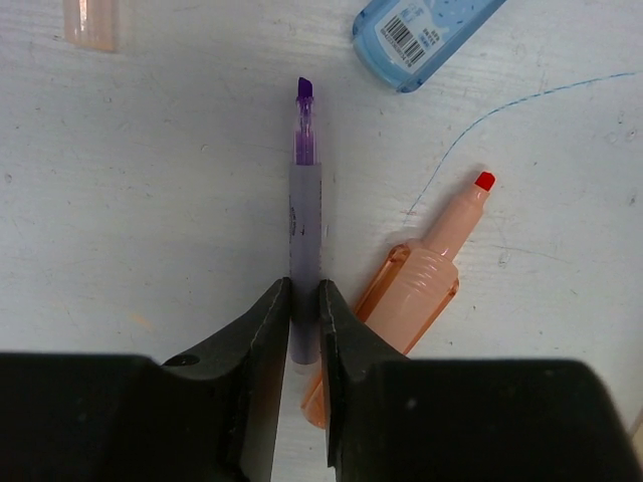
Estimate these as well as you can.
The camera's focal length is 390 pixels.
(1) Which of pixel x=522, y=73 or pixel x=492, y=310 is the shorter distance from the camera? Reply in plain English.
Solution: Looks like pixel x=522, y=73.
(2) Camera-to-pixel x=487, y=20 range (millimeters)? Reply in plain English.
Solution: Roughly 118 mm.
(3) Is the camera more than 190 mm away from pixel x=493, y=61? Write 1 for yes and 0 for no.
Solution: 0
(4) What's the distance from my viewpoint to pixel x=399, y=301 (millimeters)? Reply in plain English.
Solution: About 138 mm.
(5) Estimate how far pixel x=379, y=115 lies from pixel x=492, y=310 in the physical scene. In millimeters, please. Reply in plain English.
Solution: Best guess: 86 mm.
